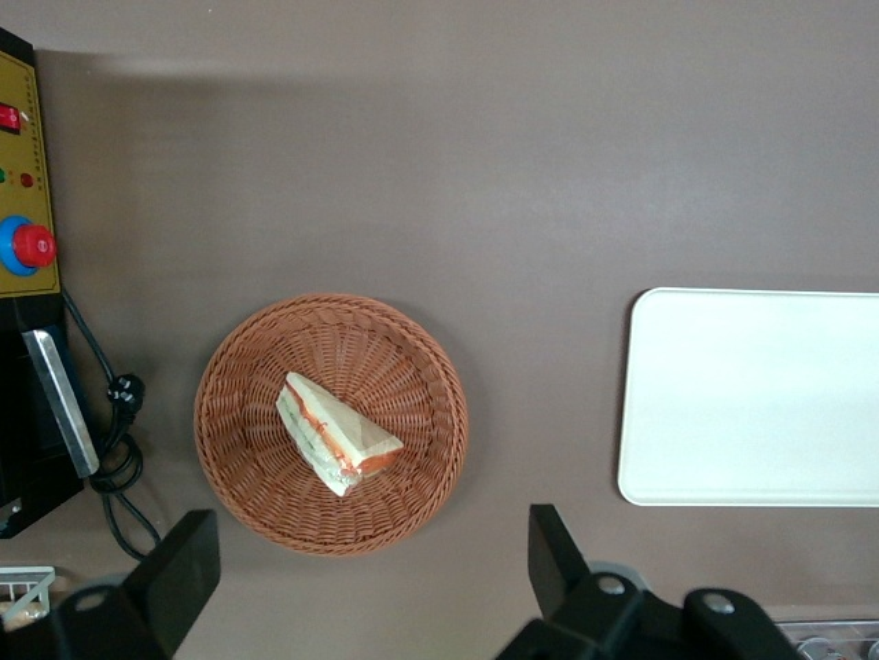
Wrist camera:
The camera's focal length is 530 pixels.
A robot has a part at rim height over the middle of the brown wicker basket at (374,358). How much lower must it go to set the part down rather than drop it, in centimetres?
5 cm

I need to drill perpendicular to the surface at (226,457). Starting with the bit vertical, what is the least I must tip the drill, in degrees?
68 degrees

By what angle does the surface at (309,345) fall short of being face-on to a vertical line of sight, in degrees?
3 degrees

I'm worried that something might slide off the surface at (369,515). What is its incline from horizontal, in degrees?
49 degrees

